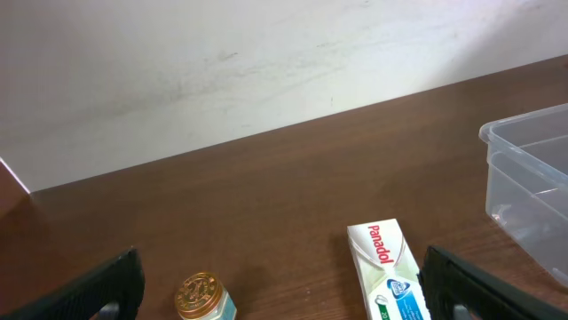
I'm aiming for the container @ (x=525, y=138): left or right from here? Right.
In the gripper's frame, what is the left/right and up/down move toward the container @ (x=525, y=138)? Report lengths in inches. Right: 9.2 in / down: 1.2 in.
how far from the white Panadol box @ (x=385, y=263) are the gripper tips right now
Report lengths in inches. 7.3 in.
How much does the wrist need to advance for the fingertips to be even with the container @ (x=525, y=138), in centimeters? 18.8 cm.
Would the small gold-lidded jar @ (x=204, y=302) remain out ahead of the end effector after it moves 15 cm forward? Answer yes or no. No.
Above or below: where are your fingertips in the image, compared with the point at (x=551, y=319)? Above.
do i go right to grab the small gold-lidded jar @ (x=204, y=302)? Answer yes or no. No.
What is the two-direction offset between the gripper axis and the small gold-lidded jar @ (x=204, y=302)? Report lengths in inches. Left: 2.5 in / down: 5.2 in.
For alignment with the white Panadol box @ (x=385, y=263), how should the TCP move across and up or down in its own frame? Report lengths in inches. Right: 3.5 in / down: 4.6 in.
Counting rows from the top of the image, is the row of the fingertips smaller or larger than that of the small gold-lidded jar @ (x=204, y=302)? Smaller.
